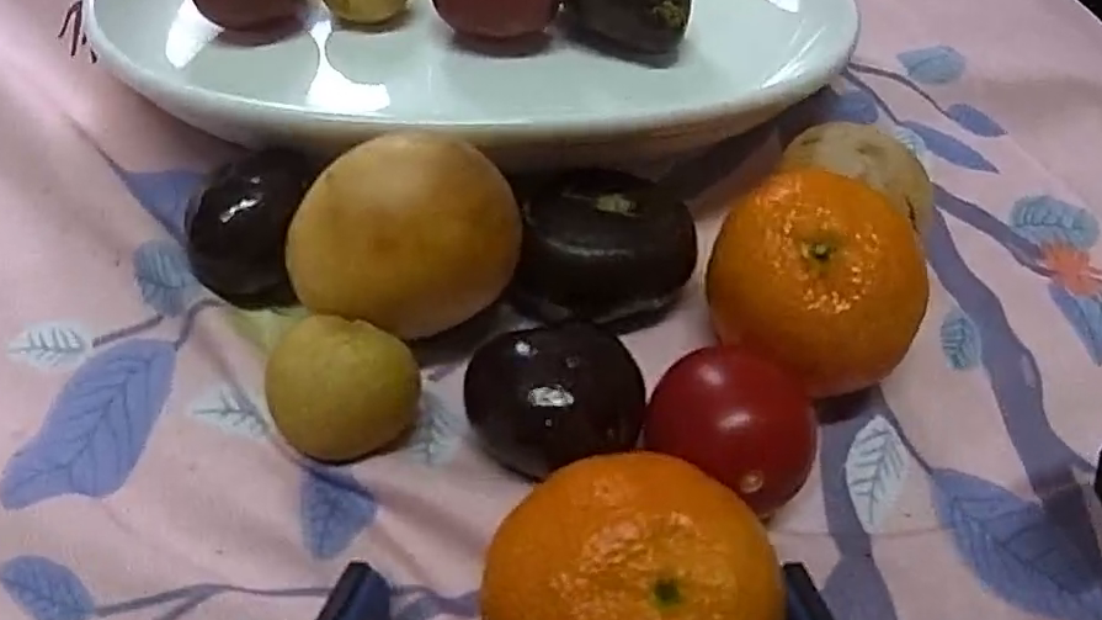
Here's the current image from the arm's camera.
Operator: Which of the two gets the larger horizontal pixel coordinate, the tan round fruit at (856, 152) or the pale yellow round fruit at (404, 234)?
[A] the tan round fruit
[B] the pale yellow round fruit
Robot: [A] the tan round fruit
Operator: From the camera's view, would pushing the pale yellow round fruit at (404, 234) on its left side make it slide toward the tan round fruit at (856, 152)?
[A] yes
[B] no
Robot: [A] yes
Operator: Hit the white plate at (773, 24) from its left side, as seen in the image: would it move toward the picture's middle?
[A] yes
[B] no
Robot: [B] no
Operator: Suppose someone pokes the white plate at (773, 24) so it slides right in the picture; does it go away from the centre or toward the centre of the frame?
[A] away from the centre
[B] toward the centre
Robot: [A] away from the centre
